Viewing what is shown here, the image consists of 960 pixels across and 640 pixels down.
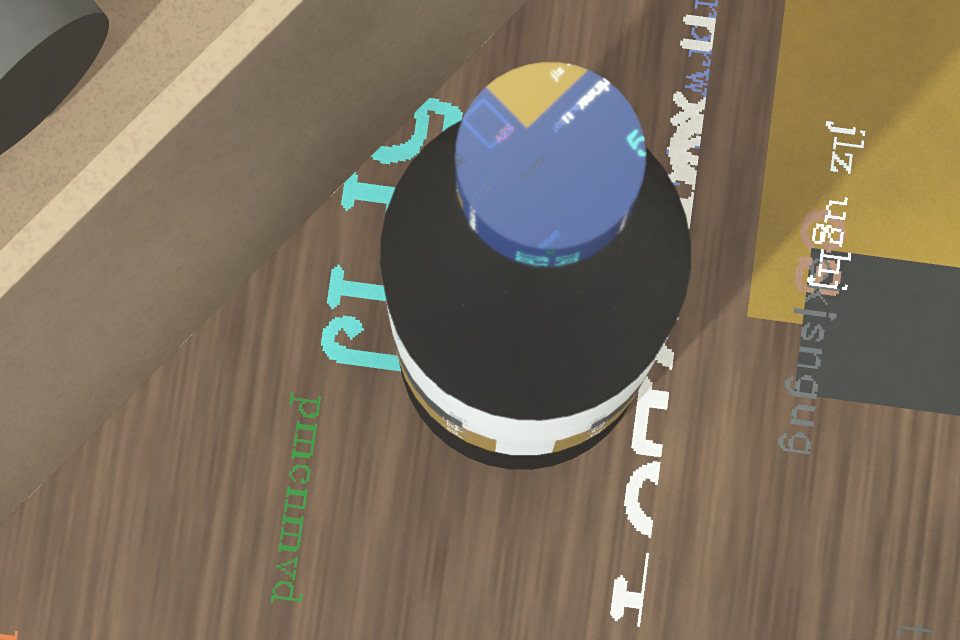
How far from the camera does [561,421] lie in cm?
53.1

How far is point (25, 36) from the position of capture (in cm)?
58.8

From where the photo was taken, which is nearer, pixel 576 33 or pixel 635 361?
pixel 635 361

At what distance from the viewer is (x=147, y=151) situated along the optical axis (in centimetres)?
47.5

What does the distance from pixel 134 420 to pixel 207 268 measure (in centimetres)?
6.1

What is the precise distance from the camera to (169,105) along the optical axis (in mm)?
476

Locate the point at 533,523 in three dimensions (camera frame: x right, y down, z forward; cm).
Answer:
(1.3, 4.9, 63.7)

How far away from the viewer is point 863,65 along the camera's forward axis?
65.3 cm

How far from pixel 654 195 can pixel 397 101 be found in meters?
0.15

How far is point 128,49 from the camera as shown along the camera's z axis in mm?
649

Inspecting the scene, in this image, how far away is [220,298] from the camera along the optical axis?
2.085ft

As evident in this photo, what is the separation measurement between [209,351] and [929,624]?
186 millimetres

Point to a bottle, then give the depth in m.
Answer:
[533,268], 0.435 m

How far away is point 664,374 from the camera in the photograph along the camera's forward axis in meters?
0.64

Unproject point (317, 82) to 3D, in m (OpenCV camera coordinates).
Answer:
(-0.033, -0.049, 0.540)

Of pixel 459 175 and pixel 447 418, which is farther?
pixel 447 418

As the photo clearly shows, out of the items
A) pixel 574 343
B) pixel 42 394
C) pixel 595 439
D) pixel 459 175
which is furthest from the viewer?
pixel 595 439

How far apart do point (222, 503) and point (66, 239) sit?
172 millimetres
